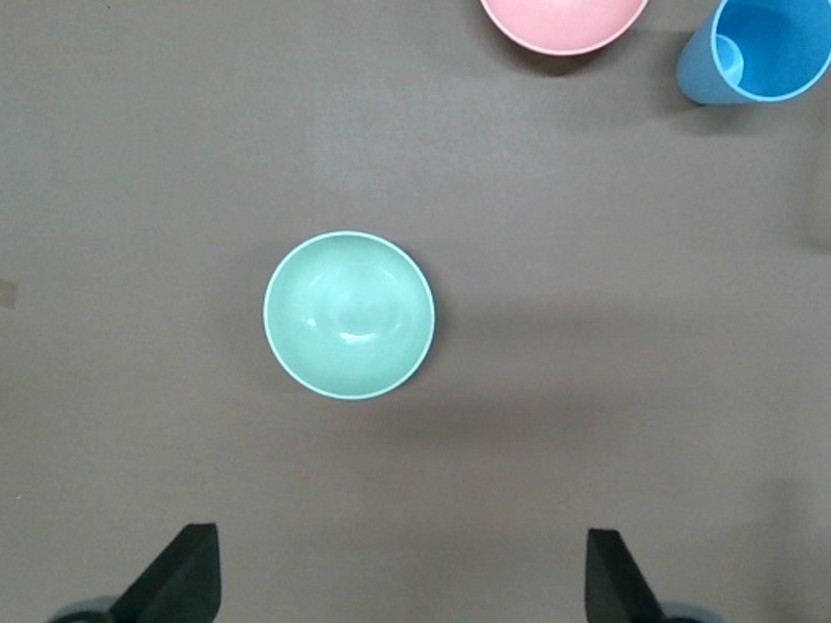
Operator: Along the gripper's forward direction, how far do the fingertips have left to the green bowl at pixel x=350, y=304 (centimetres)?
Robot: 38.1
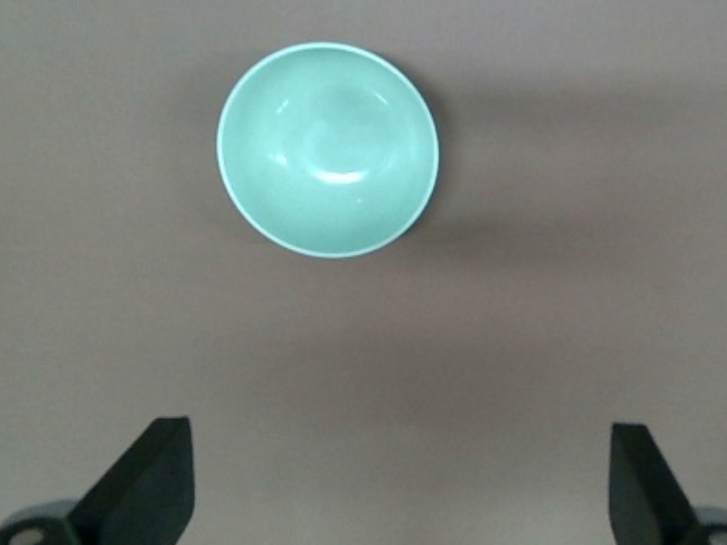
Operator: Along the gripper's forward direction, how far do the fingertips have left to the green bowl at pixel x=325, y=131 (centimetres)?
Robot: 32.3
